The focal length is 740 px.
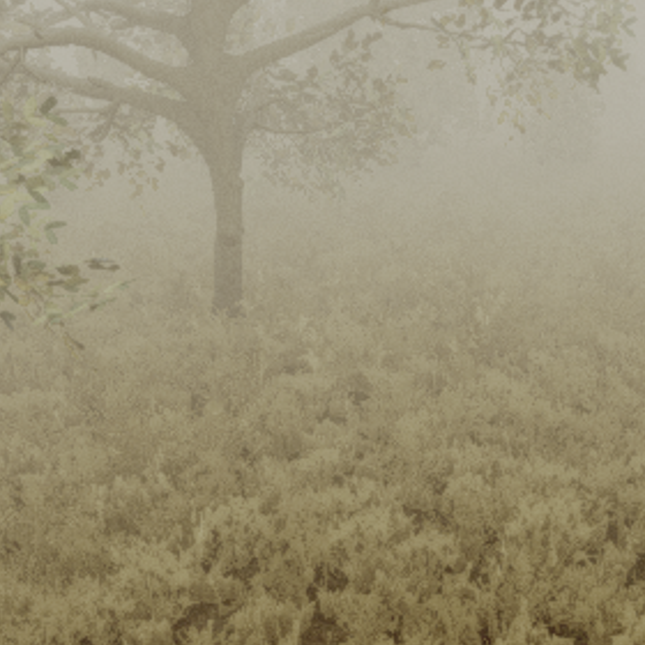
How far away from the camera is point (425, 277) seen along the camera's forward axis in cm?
1104

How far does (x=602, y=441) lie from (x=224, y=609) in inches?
143

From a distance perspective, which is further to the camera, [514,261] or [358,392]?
[514,261]

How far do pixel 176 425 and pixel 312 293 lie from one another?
495cm

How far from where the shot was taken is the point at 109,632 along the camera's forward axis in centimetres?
566

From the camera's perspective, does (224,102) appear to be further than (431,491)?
Yes

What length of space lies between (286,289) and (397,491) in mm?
4747

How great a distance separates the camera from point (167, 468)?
7313mm

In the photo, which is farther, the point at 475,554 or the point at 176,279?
the point at 176,279

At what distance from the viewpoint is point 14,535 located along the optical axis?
6.16m

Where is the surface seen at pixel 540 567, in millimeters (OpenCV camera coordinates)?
(1669, 1886, 5391)

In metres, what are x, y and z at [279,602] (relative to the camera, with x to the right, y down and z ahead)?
(-0.25, 1.93, 5.22)

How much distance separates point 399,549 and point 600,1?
793 cm

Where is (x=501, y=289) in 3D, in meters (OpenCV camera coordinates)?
(2.81, -0.52, 11.22)

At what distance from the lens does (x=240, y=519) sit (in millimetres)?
6020

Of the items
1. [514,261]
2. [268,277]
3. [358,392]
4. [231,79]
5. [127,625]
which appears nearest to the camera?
[127,625]

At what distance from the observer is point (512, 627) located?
482cm

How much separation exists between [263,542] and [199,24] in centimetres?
663

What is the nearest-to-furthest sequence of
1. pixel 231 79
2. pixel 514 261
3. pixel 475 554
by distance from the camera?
pixel 475 554 → pixel 231 79 → pixel 514 261

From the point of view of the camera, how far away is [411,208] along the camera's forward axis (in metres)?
16.4

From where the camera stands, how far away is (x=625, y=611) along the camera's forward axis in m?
4.40

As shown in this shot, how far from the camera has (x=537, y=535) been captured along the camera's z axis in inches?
216

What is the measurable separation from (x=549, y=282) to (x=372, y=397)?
4.85 m
